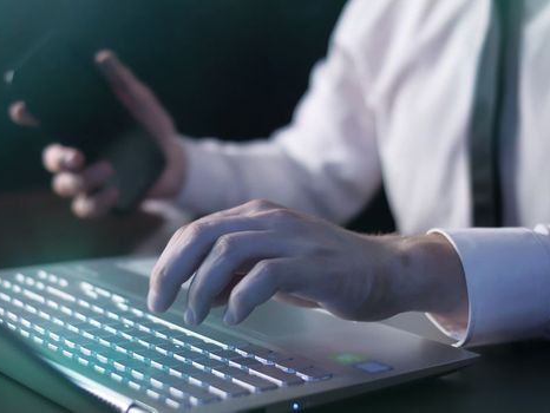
Tell me how far into the scene the shirt cuff at (503, 283) sits, measured from the camera.
Estimated at 0.94 m.
Tell me how far into the scene the laptop keyboard sits, measured from the camera.
Estimated at 0.89 m.
Tell me how far into the scene the surface at (434, 30) sits, measured from the camera.
Estimated at 1.39 m.
Tell me how far into the scene the surface at (87, 80) sits, measured from the camera.
Estimated at 1.29 m.
Tell me how far into the scene the surface at (93, 144) sits, measured from the camera.
Estimated at 1.35 m.
